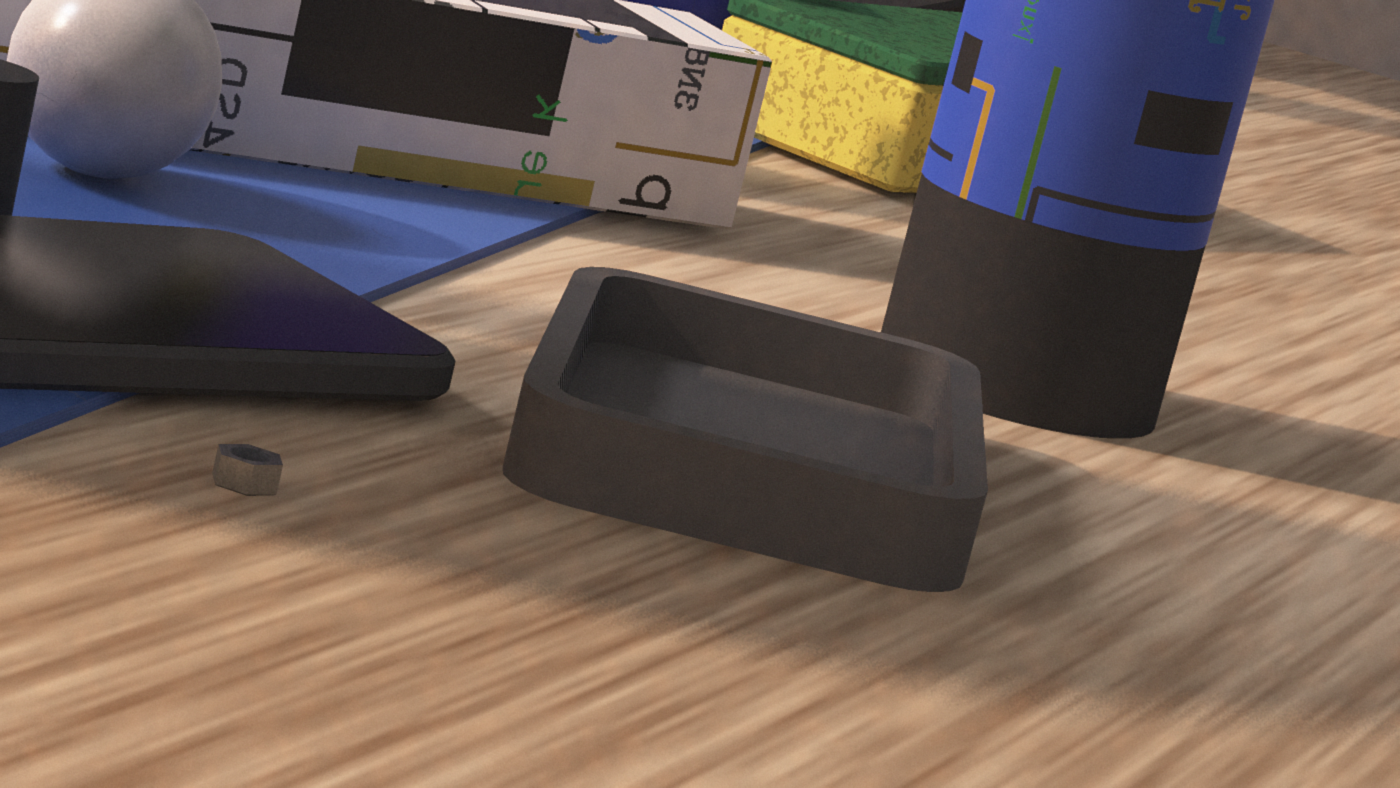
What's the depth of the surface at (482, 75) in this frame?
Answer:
80.7 centimeters
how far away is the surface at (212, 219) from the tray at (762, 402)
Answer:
12.1 centimeters
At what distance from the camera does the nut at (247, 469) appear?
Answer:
56.1 centimeters
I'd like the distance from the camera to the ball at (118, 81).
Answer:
71.6 centimeters
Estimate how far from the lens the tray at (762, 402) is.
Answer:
68.7 centimeters
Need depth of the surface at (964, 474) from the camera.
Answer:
61.5 centimeters
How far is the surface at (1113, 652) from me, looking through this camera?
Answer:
59.3 centimeters
